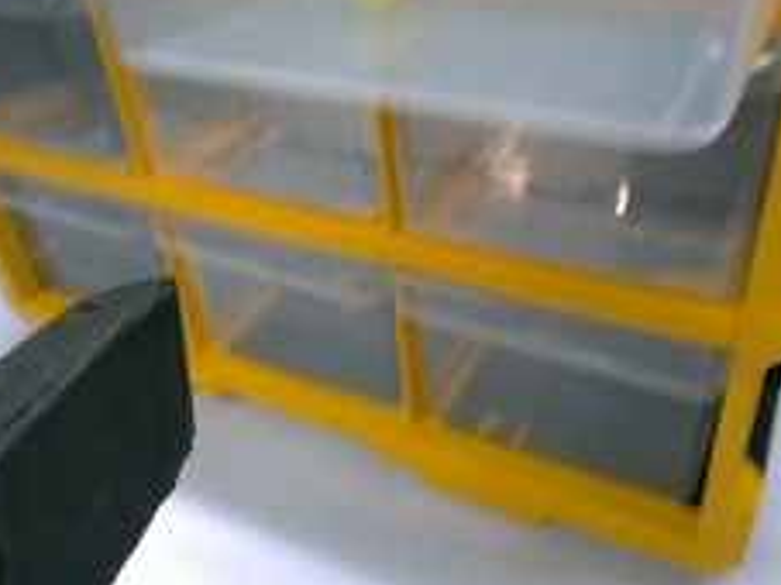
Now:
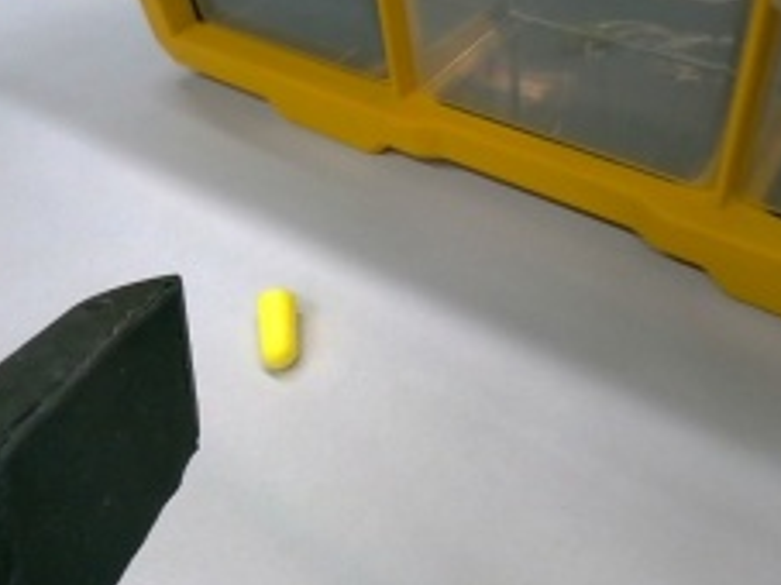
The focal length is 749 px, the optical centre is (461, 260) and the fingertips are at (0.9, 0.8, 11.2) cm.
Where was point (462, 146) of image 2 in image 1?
[244, 385]
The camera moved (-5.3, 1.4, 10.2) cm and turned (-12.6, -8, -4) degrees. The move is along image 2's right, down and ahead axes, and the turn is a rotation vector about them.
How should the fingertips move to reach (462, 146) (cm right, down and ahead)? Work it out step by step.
In image 1: (244, 385)
Lens distortion: small
With the camera's turn undone = (244, 385) rotated by (12.6, 8, 4) degrees = (353, 207)
Shift in x = 353 - 462 = -109 px
Pixels from centre = 353 - 461 = -108 px
Depth = (focal length * move right - pixels from centre * move ahead) / shift = (749 * (-5.3) - (-108) * 10.2) / (-109) = (-3969.7 - (-1101.6)) / (-109) = -2868.1 / (-109) = 26.3 cm
Right of the camera = (x - centre x) * depth / focal length = (462 - 461) * 26.3 / 749 = 0.0 cm
Down from the camera = (y - centre y) * depth / focal length = (146 - 260) * 26.3 / 749 = -4.0 cm
From the fingertips = (right, down, depth) - fingertips = (0.0, -4.0, 26.3) - (0.9, 0.8, 11.2) = (-0.9, -4.8, 15.1) cm
Between the fingers? no
